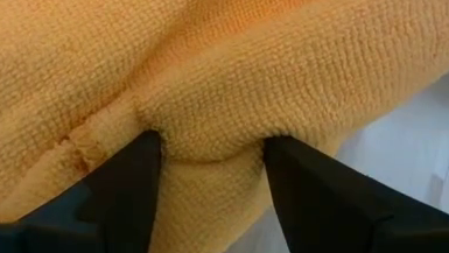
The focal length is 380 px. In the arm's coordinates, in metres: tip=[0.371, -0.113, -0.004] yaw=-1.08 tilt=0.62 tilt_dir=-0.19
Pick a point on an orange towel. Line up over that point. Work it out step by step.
Orange towel: at (204, 140)
Spot straight below the gripper: (208, 148)
Offset right in the image ~ -0.006 m
Offset up in the image ~ 0.002 m
Image right, in the arm's axes = (cos(yaw), sin(yaw)) = (cos(-1.08), sin(-1.08)) = (0.471, -0.882)
Image up, in the arm's axes = (-sin(yaw), cos(yaw)) = (0.882, 0.471)
Move = offset right * image right + offset up * image up = -0.006 * (0.471, -0.882) + 0.002 * (0.882, 0.471) = (-0.001, 0.006) m
Goal = tip + move = (0.371, -0.113) + (-0.001, 0.006) = (0.370, -0.107) m
Length of the move = sqrt((-0.001)**2 + 0.006**2) = 0.006 m
Lined up before the move (within 0.02 m)? 0.006 < 0.02, so yes
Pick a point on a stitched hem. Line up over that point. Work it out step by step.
Stitched hem: at (83, 143)
Spot straight below the gripper: (208, 148)
Offset right in the image ~ -0.036 m
Offset up in the image ~ 0.002 m
Image right, in the arm's axes = (cos(yaw), sin(yaw)) = (cos(-1.08), sin(-1.08)) = (0.471, -0.882)
Image up, in the arm's axes = (-sin(yaw), cos(yaw)) = (0.882, 0.471)
Move = offset right * image right + offset up * image up = -0.036 * (0.471, -0.882) + 0.002 * (0.882, 0.471) = (-0.015, 0.033) m
Goal = tip + move = (0.371, -0.113) + (-0.015, 0.033) = (0.356, -0.080) m
Length of the move = sqrt((-0.015)**2 + 0.033**2) = 0.036 m
Lined up before the move (within 0.02 m)? 0.036 >= 0.02, so no
